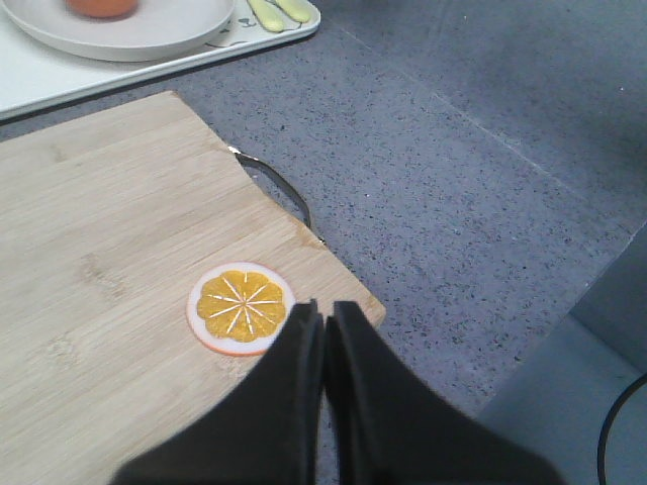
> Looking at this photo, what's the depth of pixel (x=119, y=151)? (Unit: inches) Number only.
13.2
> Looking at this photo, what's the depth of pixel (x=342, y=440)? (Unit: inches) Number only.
3.6
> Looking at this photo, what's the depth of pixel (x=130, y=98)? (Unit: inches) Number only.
15.5
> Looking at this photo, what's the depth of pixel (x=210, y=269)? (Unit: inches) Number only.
11.3
